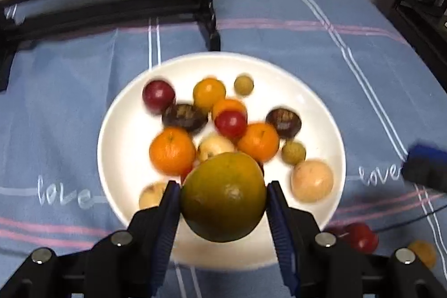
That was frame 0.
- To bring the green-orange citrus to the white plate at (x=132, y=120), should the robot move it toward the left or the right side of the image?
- Left.
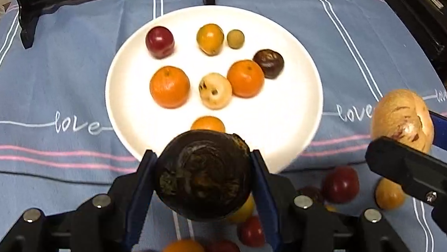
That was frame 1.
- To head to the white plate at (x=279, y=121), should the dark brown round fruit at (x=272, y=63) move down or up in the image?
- Down.
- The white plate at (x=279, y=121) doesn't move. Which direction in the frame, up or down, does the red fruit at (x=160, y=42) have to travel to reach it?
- Down.
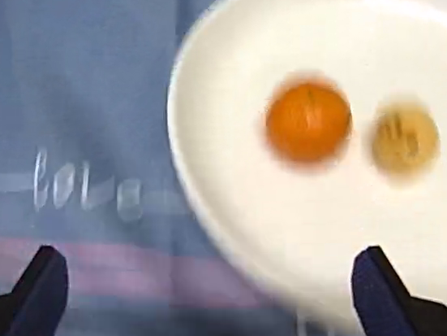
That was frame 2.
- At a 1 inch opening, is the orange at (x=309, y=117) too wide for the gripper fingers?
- Yes.
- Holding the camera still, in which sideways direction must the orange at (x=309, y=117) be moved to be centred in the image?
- Left.
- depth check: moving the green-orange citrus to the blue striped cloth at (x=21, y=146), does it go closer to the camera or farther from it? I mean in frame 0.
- Farther.
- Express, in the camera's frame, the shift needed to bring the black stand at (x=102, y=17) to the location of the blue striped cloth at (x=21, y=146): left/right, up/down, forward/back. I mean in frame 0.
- Left: 2.1 inches, down: 7.3 inches and back: 4.3 inches.
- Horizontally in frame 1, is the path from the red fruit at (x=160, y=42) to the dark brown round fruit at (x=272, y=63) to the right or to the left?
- Right.
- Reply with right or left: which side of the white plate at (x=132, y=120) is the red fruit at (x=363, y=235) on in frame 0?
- Right.
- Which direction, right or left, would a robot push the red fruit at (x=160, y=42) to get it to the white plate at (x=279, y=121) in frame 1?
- Right.
